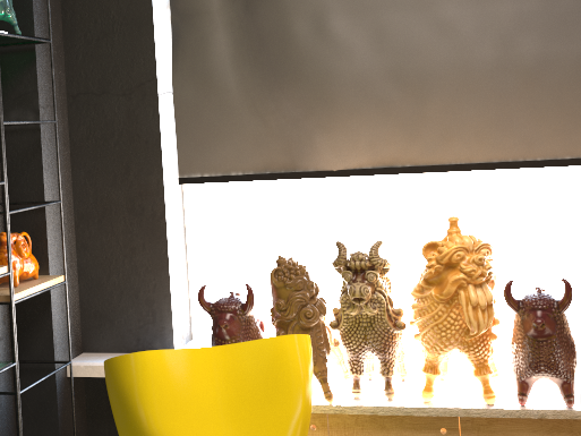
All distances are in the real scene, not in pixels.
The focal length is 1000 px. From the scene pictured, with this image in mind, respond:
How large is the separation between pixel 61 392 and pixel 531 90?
2.31 meters

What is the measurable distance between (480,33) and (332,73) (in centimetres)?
61

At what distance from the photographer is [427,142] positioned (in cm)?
415

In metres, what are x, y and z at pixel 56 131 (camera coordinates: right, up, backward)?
(-0.98, 0.36, -4.10)

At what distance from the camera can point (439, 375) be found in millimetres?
3656

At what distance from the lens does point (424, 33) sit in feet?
13.5

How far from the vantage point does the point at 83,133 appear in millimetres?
4427

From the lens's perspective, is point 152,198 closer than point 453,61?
No

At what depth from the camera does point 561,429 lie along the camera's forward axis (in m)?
3.57

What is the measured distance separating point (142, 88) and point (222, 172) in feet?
1.70

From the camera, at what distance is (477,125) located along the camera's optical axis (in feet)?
13.5

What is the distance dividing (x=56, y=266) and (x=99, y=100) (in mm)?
762

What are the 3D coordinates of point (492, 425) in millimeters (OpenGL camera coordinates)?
(680, -700, -3610)

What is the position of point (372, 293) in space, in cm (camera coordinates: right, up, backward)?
(28, -26, -360)

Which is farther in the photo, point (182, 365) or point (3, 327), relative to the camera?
point (3, 327)

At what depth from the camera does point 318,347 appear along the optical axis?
370 centimetres

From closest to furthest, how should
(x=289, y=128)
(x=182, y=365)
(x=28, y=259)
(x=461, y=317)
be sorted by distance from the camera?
(x=182, y=365) < (x=461, y=317) < (x=28, y=259) < (x=289, y=128)

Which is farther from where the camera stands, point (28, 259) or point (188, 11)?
point (188, 11)

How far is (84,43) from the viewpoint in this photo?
438 cm

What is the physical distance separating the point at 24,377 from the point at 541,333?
7.04 ft

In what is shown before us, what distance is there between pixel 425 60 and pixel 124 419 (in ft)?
6.44

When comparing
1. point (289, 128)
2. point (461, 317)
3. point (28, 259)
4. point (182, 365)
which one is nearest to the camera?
point (182, 365)

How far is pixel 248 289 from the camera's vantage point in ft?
11.9
